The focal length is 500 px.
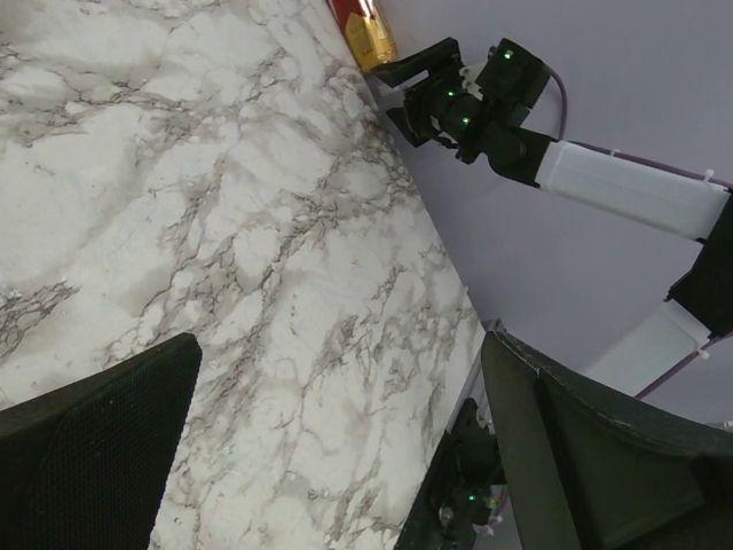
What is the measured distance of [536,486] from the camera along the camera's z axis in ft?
0.351

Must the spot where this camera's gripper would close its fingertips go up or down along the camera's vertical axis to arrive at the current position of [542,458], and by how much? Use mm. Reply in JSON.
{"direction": "down", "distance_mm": 18}

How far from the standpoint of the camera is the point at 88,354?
32.0cm

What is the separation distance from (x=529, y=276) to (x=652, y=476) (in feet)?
2.625

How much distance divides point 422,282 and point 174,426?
0.607m

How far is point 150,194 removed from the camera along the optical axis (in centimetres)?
39.4

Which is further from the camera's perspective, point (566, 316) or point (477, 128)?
point (566, 316)

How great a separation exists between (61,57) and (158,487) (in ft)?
1.208

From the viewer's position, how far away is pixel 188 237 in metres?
0.412

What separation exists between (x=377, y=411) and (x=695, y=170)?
532mm

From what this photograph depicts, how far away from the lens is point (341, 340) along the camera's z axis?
21.05 inches

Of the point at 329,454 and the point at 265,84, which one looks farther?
the point at 265,84

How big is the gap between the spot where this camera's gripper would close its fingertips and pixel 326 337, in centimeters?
37.3

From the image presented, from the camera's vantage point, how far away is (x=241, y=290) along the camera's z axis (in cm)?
44.2

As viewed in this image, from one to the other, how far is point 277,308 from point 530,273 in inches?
19.92

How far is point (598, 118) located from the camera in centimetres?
68.7

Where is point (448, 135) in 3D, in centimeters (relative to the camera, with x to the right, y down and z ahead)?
(10.5, -17.8, 63.9)

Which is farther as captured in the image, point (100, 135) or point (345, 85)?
point (345, 85)

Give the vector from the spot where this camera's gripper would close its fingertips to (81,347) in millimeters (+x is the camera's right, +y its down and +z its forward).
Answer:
(-176, 27, 169)

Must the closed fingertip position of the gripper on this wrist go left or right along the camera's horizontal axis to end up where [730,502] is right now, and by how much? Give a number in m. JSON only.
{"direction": "right", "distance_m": 0.047}

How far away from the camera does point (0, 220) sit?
301mm

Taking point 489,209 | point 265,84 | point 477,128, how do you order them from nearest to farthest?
point 265,84 → point 477,128 → point 489,209

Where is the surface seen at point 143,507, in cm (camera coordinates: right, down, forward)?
(-5.0, 5.3, 11.1)

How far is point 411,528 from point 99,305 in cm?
40.2

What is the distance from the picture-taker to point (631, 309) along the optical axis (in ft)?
2.579

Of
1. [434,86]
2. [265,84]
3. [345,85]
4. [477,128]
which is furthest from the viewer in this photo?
[345,85]

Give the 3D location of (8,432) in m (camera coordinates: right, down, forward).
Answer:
(-0.055, 0.024, 0.075)
